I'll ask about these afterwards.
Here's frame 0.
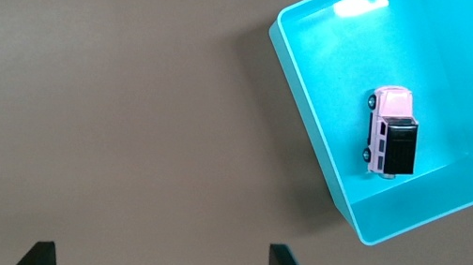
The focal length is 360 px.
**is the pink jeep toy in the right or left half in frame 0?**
Right.

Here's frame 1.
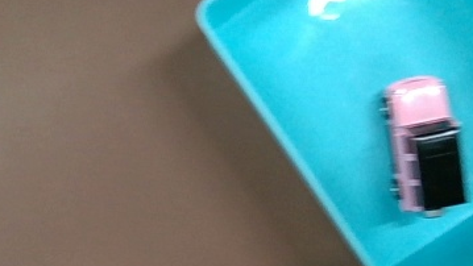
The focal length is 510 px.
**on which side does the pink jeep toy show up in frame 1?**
Right.

